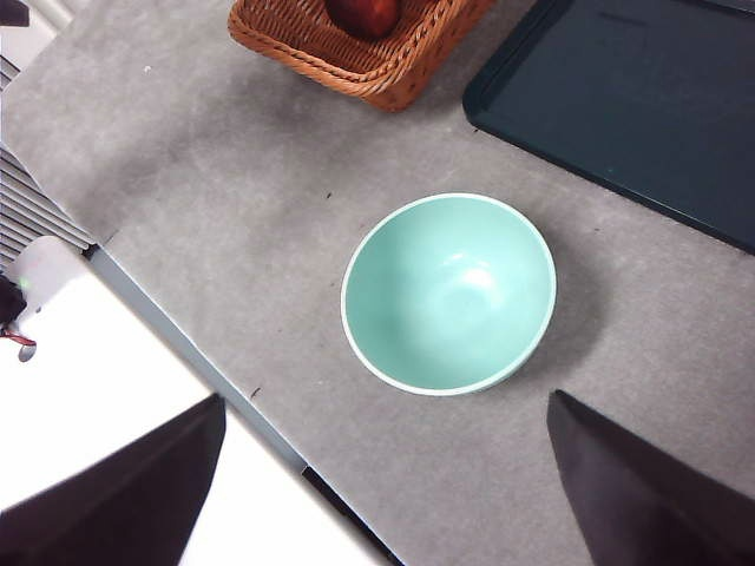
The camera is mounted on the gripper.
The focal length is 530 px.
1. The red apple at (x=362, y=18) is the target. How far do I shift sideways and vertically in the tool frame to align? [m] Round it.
Left by 0.02 metres / up by 0.11 metres.
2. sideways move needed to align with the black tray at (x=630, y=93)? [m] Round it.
Right by 0.16 metres.
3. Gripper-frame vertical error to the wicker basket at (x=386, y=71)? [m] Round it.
Up by 0.07 metres.
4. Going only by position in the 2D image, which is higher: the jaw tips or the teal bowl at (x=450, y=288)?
The teal bowl at (x=450, y=288).
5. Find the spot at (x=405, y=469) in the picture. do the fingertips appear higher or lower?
Higher.
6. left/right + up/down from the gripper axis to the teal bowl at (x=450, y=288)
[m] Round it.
Right by 0.04 metres / down by 0.06 metres.
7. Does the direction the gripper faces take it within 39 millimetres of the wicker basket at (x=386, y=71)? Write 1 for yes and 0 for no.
0
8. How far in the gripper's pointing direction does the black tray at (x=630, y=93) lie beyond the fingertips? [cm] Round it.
About 28 centimetres.
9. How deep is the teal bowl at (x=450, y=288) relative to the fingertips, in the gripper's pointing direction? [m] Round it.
About 0.22 metres.
